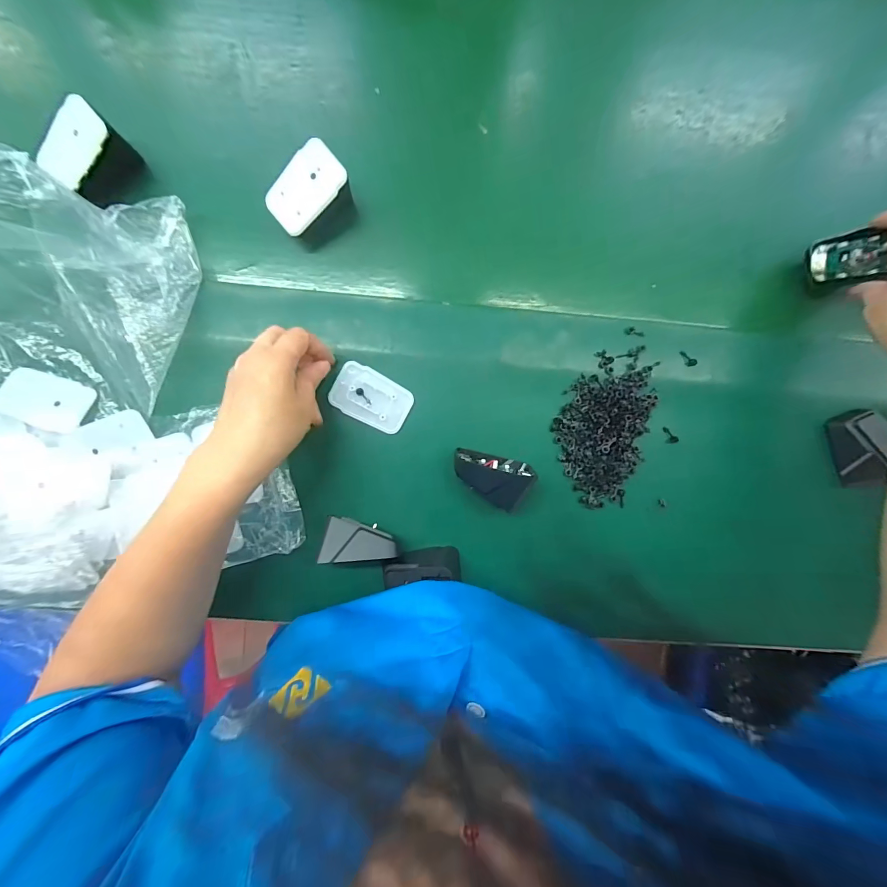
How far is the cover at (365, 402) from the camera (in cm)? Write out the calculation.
Endpoints: (335, 378), (408, 415)
True size ≈ 7.3 cm
Apparent size = √((408 − 335)² + (415 − 378)²) = 82 px
Focal length ≈ 380 px
Depth = focal length × true size ÷ apparent size = 380 × 7.3 ÷ 82 = 33.8 cm
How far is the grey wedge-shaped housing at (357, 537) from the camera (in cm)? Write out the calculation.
Endpoints: (317, 556), (398, 553)
True size ≈ 6.8 cm
Apparent size = √((398 − 317)² + (556 − 553)²) = 81 px
Depth = focal length × true size ÷ apparent size = 380 × 6.8 ÷ 81 = 31.9 cm
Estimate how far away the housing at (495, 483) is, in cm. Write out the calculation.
Endpoints: (454, 453), (536, 481)
True size ≈ 7.5 cm
Apparent size = √((536 − 454)² + (481 − 453)²) = 87 px
Depth = focal length × true size ÷ apparent size = 380 × 7.5 ÷ 87 = 32.8 cm
